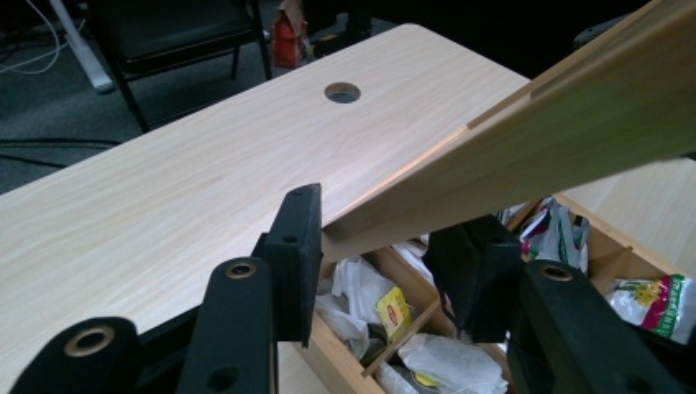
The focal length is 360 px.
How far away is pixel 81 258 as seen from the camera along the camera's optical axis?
309 mm

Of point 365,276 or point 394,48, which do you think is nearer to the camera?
point 365,276

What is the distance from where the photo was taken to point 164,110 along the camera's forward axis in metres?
1.383

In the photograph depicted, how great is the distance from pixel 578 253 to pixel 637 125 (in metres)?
0.252

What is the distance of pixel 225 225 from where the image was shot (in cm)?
34.0

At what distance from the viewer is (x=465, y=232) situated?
0.274 ft

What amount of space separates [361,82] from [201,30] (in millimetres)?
704

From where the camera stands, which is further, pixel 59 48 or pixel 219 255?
pixel 59 48

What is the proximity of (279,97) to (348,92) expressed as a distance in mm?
97

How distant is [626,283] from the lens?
258 millimetres

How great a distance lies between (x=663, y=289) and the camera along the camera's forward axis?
0.791 ft

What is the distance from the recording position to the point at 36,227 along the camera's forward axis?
326 millimetres

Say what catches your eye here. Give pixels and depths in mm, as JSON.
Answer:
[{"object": "lid", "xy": [576, 123], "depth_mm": 44}]

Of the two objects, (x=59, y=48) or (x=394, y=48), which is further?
(x=59, y=48)

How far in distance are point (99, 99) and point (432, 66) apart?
142.0cm

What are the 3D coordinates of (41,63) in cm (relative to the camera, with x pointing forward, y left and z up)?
(152.5, 132.0, 57.8)

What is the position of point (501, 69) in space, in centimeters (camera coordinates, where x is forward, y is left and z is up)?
(54.9, -23.8, 19.8)

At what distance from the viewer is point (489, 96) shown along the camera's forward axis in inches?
19.79
